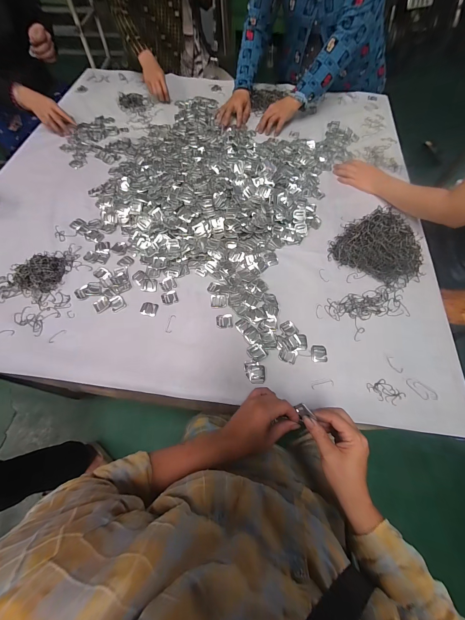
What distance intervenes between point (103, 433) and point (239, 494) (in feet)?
3.699

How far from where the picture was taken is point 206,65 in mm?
1162

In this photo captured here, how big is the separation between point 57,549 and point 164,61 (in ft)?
5.079

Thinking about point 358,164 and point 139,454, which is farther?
point 358,164

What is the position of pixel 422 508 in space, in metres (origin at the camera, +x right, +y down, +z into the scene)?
(0.706, 0.739, 0.943)

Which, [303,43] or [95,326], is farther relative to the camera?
[303,43]

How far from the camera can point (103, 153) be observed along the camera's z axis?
31.02 inches

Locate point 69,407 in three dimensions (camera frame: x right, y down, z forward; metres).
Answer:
(-0.731, 0.439, 1.140)

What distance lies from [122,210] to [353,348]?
25.80 inches

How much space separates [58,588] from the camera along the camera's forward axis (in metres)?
0.134

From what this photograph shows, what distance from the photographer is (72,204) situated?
27.48 inches

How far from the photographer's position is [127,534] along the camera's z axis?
18.3cm

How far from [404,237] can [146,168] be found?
0.673 metres

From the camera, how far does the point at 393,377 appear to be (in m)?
0.501

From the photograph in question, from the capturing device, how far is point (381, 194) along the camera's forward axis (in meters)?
0.712

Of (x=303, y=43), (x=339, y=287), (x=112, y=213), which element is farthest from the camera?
(x=303, y=43)

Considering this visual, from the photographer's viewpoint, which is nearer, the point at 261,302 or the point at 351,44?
the point at 261,302

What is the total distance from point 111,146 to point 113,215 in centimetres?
31.0

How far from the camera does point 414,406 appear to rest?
478 mm

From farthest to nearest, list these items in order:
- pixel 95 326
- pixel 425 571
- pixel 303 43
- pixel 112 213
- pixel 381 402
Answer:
pixel 303 43 → pixel 112 213 → pixel 95 326 → pixel 381 402 → pixel 425 571

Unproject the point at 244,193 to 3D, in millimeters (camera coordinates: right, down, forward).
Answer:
(31, -297, 645)

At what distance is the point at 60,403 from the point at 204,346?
39.59 inches

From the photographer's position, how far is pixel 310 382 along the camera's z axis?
495 millimetres
